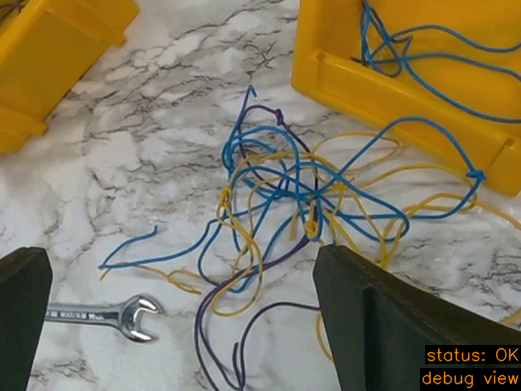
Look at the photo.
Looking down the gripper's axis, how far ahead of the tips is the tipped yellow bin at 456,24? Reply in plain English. About 15.4 cm.
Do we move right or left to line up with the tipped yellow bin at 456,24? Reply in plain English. Going by the photo, right.
